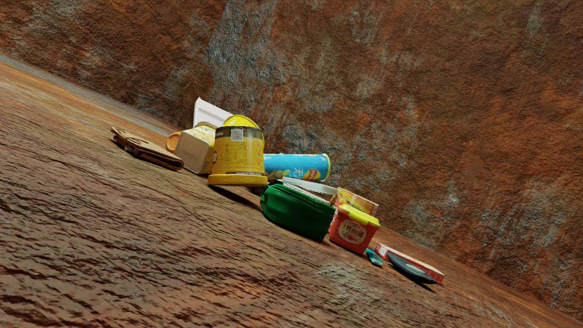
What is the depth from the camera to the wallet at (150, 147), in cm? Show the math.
Edges: (113, 136), (183, 165)
Physical span parallel to the image plane ≈ 14.8 cm
Span in pixels = sqrt((183 - 113)^2 + (165 - 136)^2) = 76 px
Focal length ≈ 420 px
Depth = focal length * physical span / span in pixels = 420 * 14.8 / 76 = 81.8 cm
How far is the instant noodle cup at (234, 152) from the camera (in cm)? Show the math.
Edges: (237, 125), (237, 186)
Physical span parallel to the image plane ≈ 12.1 cm
Span in pixels = 186 - 125 = 61 px
Depth = focal length * physical span / span in pixels = 420 * 12.1 / 61 = 83.3 cm
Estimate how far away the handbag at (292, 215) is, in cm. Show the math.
Edges: (260, 194), (329, 225)
Physical span parallel to the image plane ≈ 14.3 cm
Span in pixels = sqrt((329 - 260)^2 + (225 - 194)^2) = 76 px
Depth = focal length * physical span / span in pixels = 420 * 14.3 / 76 = 79.0 cm
